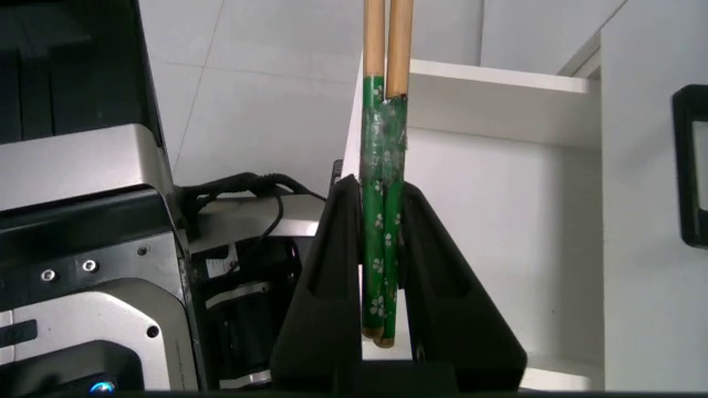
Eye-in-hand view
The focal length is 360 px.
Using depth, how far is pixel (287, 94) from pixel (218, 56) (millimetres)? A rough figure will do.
242 millimetres

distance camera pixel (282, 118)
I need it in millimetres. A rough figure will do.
945 millimetres

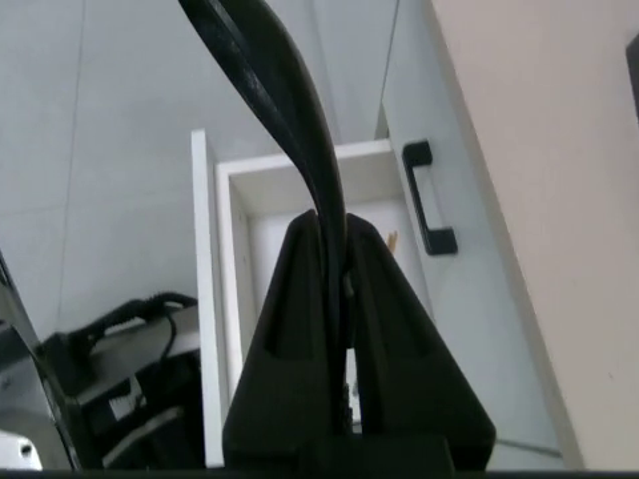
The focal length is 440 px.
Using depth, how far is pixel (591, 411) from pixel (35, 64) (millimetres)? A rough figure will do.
1605 millimetres

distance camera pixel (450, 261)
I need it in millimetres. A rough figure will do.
358 millimetres

